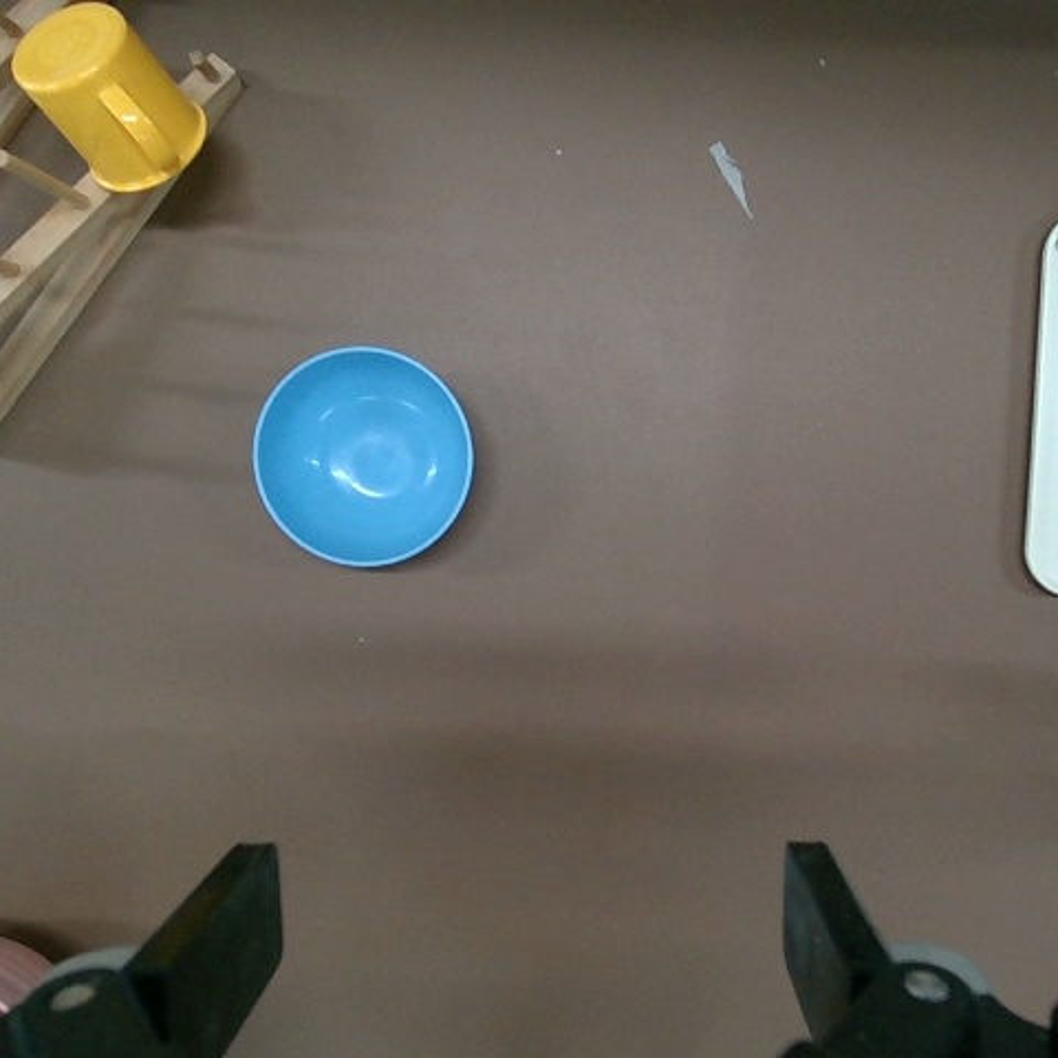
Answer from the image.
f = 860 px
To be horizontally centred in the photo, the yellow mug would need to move right.
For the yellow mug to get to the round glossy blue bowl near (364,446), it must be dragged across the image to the right.
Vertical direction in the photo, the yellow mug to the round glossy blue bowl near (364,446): down.
